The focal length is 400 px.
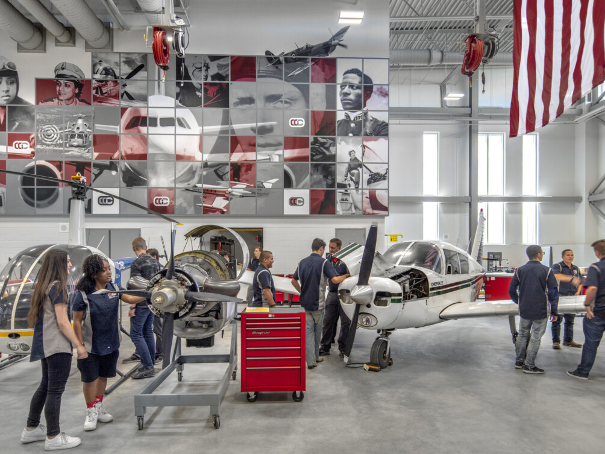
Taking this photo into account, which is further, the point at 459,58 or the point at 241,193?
the point at 459,58

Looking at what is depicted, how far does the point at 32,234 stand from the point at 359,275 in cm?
1239

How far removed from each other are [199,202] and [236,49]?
5531 mm

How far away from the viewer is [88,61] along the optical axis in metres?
13.7

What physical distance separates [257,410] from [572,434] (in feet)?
10.6

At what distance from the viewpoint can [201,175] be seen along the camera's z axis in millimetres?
13684

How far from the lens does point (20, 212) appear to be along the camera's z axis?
43.4 ft

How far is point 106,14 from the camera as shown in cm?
1407

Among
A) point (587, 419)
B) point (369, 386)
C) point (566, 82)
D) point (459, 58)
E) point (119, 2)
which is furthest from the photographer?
point (459, 58)

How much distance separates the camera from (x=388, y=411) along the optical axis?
450cm

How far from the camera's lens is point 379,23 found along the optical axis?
14.3 m

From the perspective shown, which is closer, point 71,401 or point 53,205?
point 71,401

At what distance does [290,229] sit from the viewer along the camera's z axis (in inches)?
546

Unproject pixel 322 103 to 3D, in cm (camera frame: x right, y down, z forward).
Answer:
(71, -434, 1400)

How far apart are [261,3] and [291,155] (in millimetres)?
5540

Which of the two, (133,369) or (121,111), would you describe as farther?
(121,111)

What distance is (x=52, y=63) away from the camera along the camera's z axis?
1365cm

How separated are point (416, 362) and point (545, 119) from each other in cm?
485

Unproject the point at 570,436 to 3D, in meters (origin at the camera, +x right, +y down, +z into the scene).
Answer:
(2.61, 2.05, 3.87)

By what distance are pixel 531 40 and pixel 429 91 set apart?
1372 cm

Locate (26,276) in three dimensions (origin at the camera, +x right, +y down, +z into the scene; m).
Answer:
(-3.49, 0.63, 5.04)

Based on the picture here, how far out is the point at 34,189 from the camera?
1330 centimetres

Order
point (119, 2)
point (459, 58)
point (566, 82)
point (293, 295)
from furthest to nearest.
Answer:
point (459, 58) > point (119, 2) > point (293, 295) > point (566, 82)
